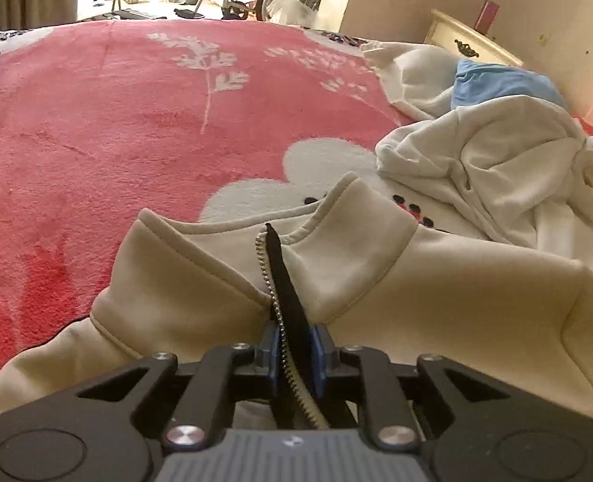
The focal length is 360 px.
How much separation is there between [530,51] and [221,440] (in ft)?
6.214

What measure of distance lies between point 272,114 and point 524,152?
0.260 metres

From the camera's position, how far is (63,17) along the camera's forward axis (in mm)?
964

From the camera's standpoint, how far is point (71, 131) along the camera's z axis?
0.238m

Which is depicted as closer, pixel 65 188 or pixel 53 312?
pixel 53 312

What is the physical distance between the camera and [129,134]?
0.252 meters

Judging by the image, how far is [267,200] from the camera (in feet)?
0.773

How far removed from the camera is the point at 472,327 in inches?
6.90

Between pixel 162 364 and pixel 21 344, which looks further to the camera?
pixel 21 344

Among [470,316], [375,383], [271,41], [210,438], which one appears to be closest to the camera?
[210,438]

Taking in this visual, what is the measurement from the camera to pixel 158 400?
0.074m

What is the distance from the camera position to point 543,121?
0.309 m

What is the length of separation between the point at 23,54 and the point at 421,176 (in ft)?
1.595

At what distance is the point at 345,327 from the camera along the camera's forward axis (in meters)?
0.161

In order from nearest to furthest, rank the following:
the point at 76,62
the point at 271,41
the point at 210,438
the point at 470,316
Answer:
the point at 210,438 < the point at 470,316 < the point at 76,62 < the point at 271,41

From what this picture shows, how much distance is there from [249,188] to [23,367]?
0.179 m

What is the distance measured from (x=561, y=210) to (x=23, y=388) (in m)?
0.422

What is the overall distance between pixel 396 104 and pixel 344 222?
0.915 feet

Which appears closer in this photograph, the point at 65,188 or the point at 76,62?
the point at 65,188

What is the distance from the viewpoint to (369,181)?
0.278 metres

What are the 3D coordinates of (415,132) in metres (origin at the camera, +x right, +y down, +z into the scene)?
(0.110, -0.101, 0.308)

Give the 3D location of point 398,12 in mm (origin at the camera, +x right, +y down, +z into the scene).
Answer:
(470, -1056, 1355)

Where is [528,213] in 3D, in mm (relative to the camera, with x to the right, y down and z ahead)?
(214, -27, 279)
